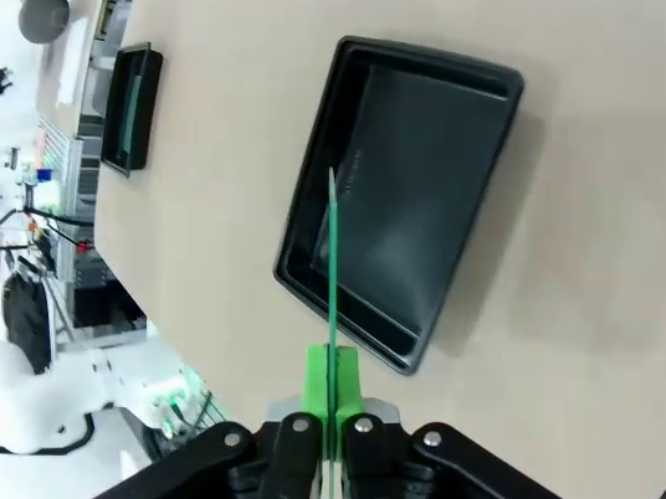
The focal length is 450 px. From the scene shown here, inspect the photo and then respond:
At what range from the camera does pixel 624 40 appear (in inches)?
7.34

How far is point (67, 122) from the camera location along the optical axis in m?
1.468

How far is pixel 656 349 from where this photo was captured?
0.185 meters

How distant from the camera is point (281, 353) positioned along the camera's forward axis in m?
0.392

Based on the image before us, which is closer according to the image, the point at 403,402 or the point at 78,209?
the point at 403,402

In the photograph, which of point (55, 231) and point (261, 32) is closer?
point (261, 32)

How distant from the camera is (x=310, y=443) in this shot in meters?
0.095

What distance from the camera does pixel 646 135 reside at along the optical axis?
0.608ft

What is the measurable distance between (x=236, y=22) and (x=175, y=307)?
34.7 centimetres

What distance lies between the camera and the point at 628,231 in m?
0.196

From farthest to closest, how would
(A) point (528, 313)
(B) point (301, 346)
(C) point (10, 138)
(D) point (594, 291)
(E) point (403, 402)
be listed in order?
(C) point (10, 138)
(B) point (301, 346)
(E) point (403, 402)
(A) point (528, 313)
(D) point (594, 291)

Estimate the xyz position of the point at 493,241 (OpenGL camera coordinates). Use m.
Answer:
(0.095, 0.005, -0.252)

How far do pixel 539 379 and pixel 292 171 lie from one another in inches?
9.90

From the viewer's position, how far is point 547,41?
21.8cm

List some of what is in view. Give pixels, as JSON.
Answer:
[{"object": "BCB", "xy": [333, 268]}]

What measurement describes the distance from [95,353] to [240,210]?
52.3 centimetres

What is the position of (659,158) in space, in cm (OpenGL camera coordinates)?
(16.8, 4.7, -18.2)

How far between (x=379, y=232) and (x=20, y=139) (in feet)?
9.656
